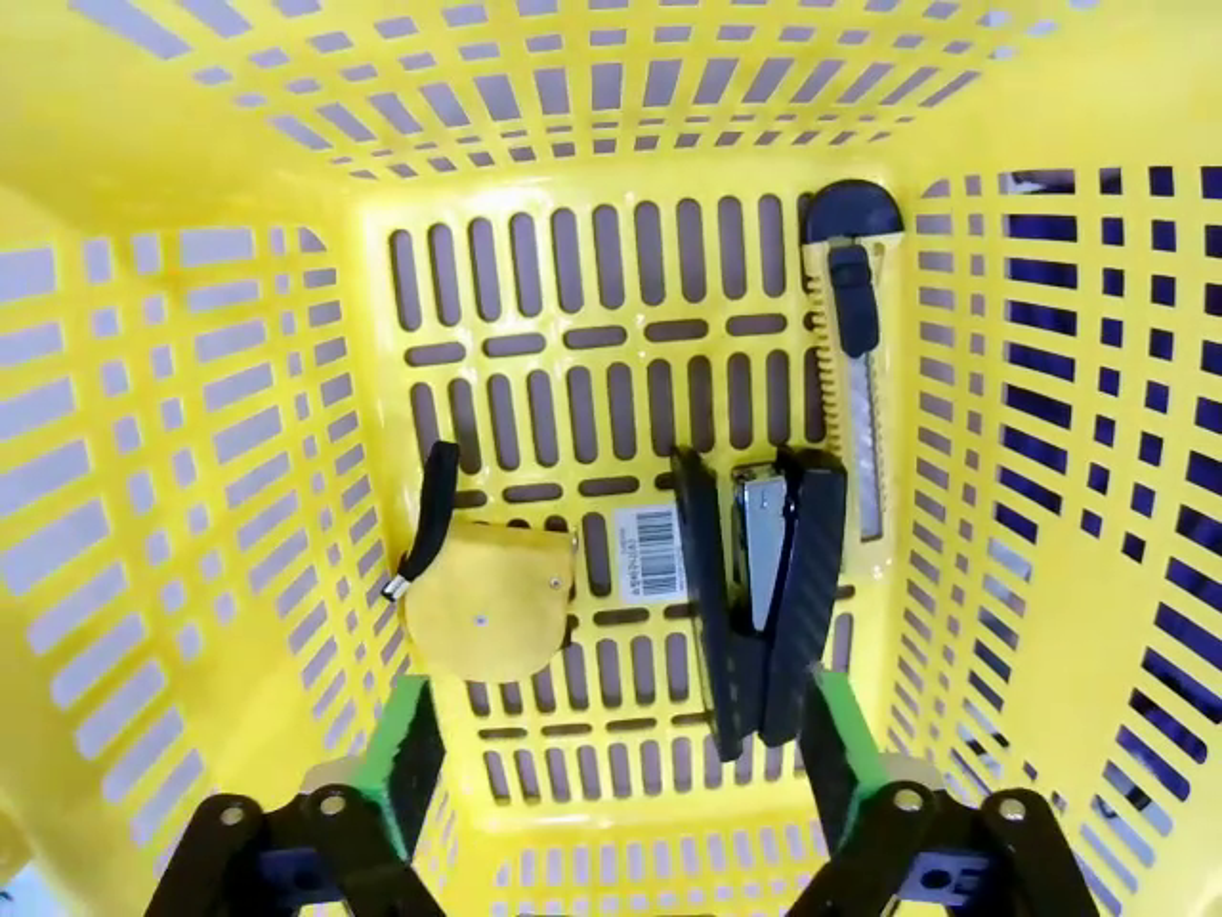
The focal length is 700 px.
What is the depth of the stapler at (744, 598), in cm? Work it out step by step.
Real size ≈ 4.9 cm
Endpoints: (694, 605), (834, 587)
Size in the image = √((834 - 694)² + (605 - 587)²) = 141 px
Depth = focal length × real size / size in the image = 700 × 4.9 / 141 = 24.3 cm
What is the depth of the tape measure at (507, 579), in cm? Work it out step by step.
Real size ≈ 5.8 cm
Endpoints: (412, 548), (570, 600)
Size in the image = √((570 - 412)² + (600 - 548)²) = 166 px
Depth = focal length × real size / size in the image = 700 × 5.8 / 166 = 24.5 cm
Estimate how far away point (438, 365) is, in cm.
23.2
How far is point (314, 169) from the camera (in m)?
0.166
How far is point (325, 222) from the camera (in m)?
0.197
